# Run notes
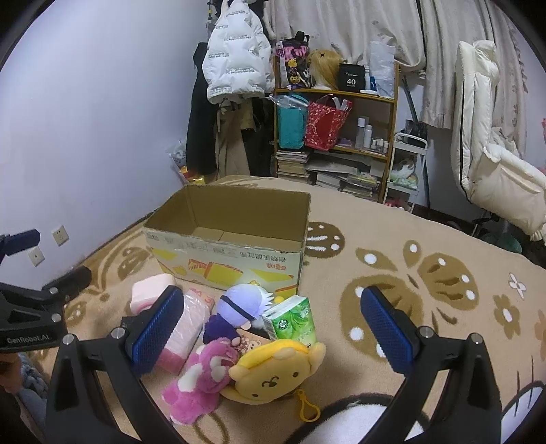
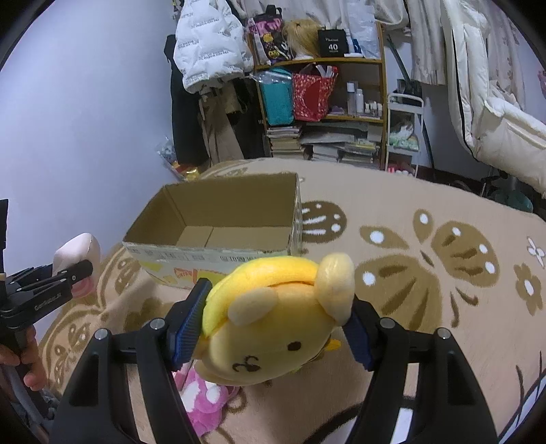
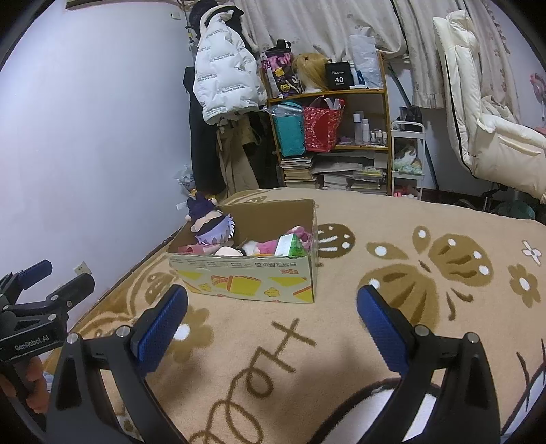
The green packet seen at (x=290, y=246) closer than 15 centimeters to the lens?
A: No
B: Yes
A
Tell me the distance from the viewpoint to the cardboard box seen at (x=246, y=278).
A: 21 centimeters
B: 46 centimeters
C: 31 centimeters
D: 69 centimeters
C
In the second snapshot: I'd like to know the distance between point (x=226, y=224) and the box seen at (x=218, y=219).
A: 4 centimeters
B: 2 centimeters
B
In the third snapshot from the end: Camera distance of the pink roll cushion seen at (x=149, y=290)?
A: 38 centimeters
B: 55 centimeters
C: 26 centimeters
C
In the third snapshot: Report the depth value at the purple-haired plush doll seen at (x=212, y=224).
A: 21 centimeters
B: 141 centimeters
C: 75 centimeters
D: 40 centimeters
D
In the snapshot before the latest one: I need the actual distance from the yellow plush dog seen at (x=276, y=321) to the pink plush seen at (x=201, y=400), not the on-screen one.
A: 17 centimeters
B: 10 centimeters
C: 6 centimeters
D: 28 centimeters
A
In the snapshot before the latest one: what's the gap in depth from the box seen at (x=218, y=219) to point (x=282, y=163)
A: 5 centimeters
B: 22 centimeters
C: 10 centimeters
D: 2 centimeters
B
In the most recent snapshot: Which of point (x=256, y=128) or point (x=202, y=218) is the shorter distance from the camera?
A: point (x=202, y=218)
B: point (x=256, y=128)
A
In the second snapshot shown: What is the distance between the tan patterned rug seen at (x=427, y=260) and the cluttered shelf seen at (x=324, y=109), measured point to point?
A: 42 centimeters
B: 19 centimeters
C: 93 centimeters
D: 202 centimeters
C
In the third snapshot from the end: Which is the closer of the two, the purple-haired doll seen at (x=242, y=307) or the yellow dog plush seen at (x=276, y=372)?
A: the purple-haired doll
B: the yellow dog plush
B
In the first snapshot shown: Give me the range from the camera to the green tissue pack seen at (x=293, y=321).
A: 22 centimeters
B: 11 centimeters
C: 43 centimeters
A
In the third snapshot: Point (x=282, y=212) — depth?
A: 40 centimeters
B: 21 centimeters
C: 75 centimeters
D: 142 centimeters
A
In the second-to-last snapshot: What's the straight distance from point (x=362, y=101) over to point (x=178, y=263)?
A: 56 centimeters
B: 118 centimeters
B
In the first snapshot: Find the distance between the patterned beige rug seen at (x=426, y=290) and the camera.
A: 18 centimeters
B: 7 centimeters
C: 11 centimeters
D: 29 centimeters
D
